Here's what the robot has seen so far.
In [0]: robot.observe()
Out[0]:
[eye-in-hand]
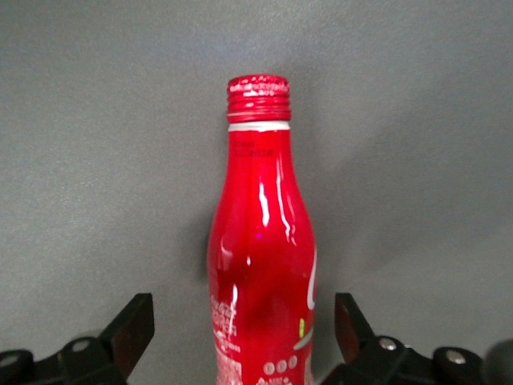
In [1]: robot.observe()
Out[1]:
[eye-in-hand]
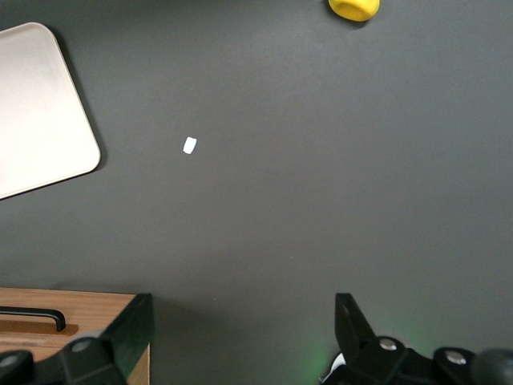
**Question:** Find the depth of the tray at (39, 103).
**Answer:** about 560mm

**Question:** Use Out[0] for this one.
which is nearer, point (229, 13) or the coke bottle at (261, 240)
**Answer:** the coke bottle at (261, 240)

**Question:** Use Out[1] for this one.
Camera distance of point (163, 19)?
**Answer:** about 539mm

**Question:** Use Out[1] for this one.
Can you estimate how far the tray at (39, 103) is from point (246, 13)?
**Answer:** about 409mm

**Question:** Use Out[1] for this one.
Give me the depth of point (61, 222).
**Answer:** about 600mm

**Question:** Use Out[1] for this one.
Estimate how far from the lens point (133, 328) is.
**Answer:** about 119mm

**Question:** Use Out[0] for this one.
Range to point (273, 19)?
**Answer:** about 154mm

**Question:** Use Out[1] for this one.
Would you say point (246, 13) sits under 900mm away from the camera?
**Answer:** yes

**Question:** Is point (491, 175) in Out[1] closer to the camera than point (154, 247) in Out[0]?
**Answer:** no

